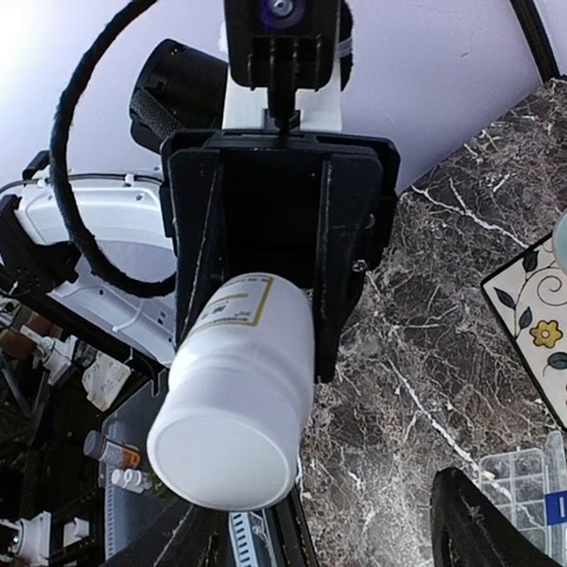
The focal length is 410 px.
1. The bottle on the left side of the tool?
Yes
